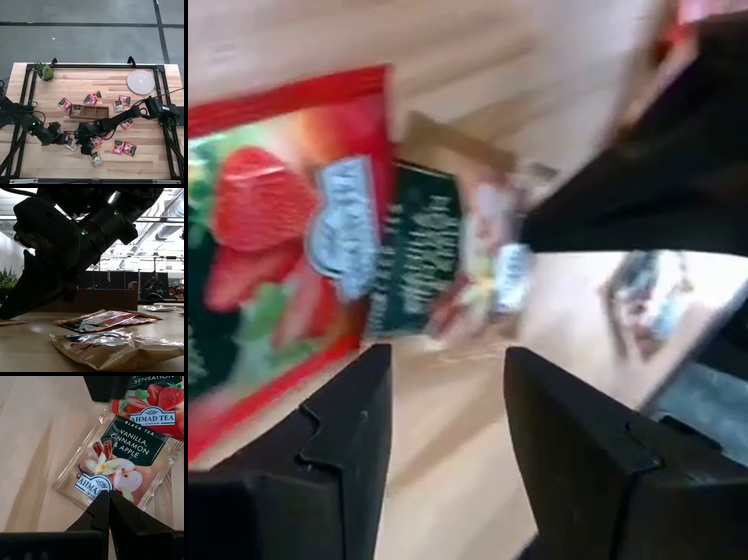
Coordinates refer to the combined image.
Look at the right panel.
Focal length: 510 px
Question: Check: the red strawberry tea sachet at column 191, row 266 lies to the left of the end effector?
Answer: yes

